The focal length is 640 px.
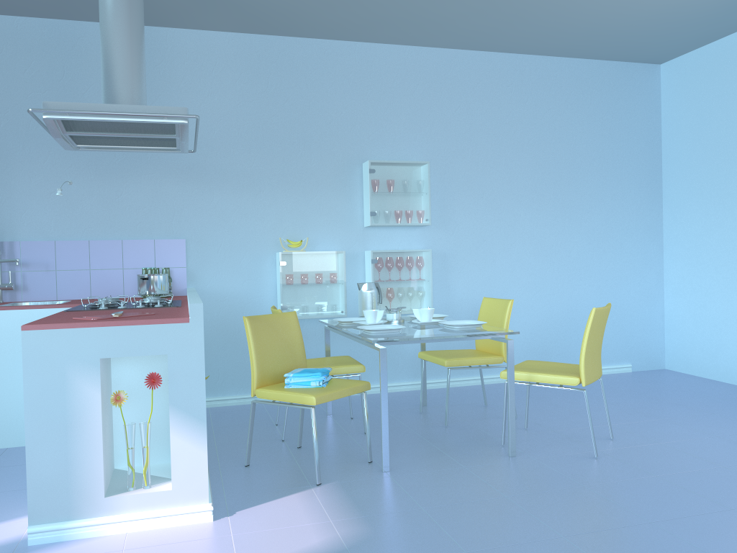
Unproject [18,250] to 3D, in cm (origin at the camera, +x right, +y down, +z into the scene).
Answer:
(-215, -16, 392)

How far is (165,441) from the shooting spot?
2632 millimetres

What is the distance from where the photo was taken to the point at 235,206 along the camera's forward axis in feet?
14.1

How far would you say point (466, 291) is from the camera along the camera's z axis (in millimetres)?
4770

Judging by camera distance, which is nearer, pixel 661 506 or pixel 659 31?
pixel 661 506

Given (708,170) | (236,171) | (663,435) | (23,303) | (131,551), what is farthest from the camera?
(708,170)

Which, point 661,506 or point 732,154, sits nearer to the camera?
point 661,506

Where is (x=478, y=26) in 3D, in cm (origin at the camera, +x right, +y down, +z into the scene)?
(74, -167, 427)

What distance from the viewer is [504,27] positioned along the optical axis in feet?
14.1

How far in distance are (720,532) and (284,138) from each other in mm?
3369

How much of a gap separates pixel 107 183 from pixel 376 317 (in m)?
1.99

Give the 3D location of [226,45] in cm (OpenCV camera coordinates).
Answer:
(-95, -155, 426)

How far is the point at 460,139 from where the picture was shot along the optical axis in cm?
474

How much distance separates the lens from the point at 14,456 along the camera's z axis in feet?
10.6

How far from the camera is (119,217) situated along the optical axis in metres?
4.09

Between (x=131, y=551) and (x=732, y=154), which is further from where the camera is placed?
(x=732, y=154)

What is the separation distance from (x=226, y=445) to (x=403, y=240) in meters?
1.99

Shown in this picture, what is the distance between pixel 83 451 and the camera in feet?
7.31

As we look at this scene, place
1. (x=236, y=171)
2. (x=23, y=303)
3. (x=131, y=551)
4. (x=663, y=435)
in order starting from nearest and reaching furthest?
(x=131, y=551) → (x=663, y=435) → (x=23, y=303) → (x=236, y=171)

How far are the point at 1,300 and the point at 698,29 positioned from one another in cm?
488

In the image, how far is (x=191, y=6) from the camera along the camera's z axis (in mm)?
3838

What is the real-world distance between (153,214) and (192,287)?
1.75 feet

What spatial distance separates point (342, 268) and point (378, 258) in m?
0.26
